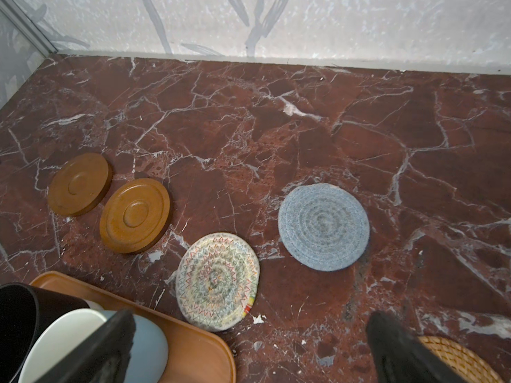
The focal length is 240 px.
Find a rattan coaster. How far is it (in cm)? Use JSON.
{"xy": [219, 268], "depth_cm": 29.2}
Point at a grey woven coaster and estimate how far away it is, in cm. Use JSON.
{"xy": [324, 224], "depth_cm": 29.1}
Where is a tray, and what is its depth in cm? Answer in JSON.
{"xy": [201, 362], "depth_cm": 25.4}
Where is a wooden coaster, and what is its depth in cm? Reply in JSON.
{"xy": [80, 183], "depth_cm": 39.5}
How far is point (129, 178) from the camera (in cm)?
38.9
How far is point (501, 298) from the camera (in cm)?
23.3
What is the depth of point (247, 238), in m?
0.308
